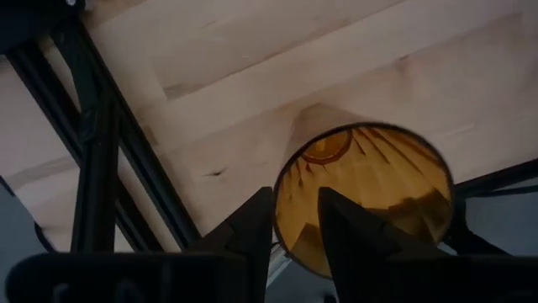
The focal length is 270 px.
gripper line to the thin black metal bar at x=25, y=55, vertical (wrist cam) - 55 mm up.
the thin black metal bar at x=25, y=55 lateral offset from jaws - 249 mm to the left.
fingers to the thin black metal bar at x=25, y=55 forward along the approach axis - 181 mm.
